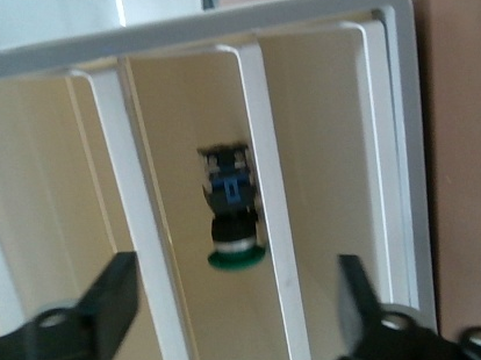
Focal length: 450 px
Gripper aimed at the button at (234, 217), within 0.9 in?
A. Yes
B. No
A
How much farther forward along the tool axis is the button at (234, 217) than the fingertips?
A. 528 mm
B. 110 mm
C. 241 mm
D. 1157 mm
B
